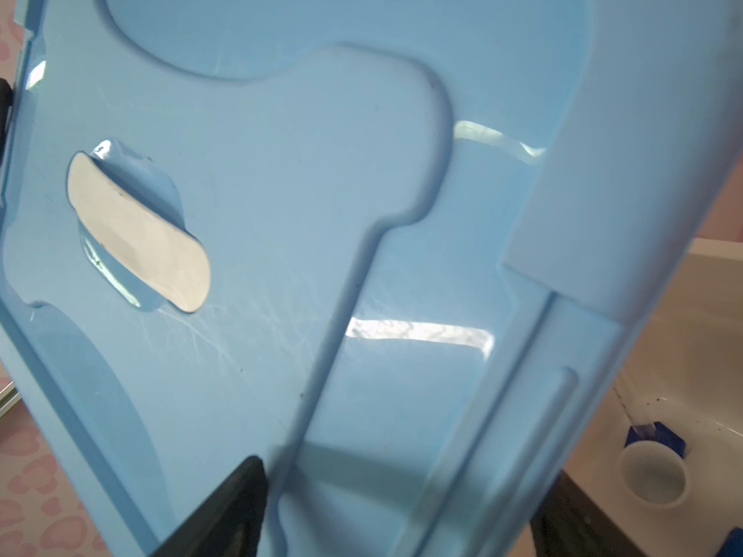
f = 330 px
Prompt: Report the distance the blue-lidded box at (439, 168) lies ahead of the fingertips along the gripper's heading. Tell me briefly.
Response: I'd say 12 mm.

Prompt: L/R offset to the blue-lidded box at (439, 168) from the tips? Tell me briefly.
Response: Roughly 11 mm right for the blue-lidded box at (439, 168).

Prompt: Up-down offset from the TCP line to the blue-lidded box at (439, 168), per the wrist camera? Tell me briefly.
Response: Offset is 76 mm up.

